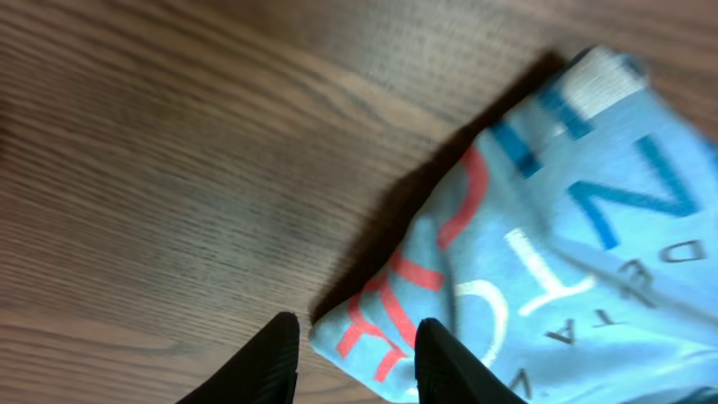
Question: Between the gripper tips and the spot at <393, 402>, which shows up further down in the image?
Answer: the spot at <393, 402>

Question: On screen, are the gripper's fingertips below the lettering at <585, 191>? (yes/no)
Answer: yes

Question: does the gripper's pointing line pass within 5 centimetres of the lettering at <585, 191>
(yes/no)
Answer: no

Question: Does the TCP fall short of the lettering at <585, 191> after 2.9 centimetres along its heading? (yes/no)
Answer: yes

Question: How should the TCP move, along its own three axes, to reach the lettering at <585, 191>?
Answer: right by 7.9 centimetres, up by 2.0 centimetres, forward by 4.4 centimetres

